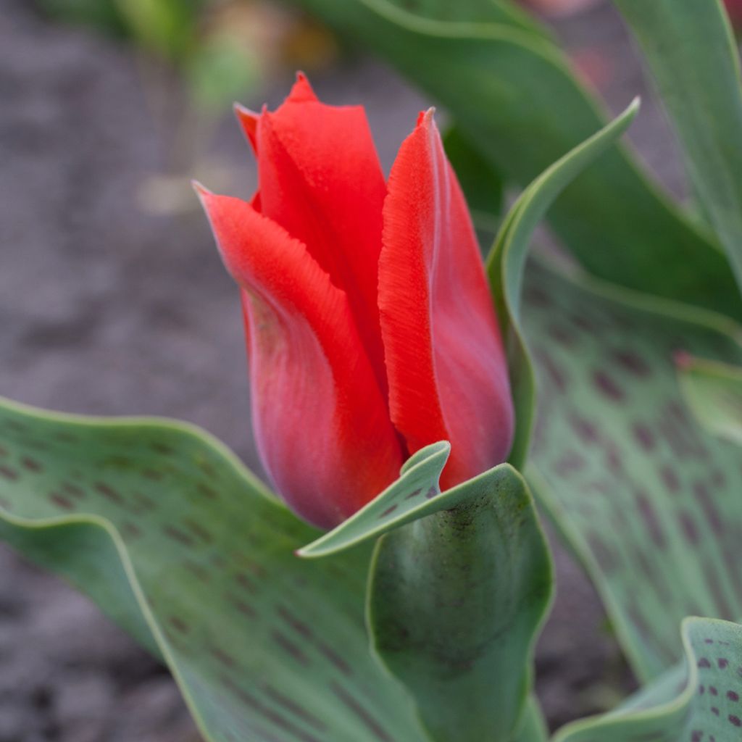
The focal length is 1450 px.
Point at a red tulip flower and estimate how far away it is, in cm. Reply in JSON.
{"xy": [359, 309], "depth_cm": 19.9}
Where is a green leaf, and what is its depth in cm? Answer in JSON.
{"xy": [517, 258], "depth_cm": 21.0}
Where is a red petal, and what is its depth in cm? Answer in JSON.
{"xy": [440, 317], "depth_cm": 19.7}
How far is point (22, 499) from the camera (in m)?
0.238
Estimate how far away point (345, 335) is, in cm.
19.3
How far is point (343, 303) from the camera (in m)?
0.192
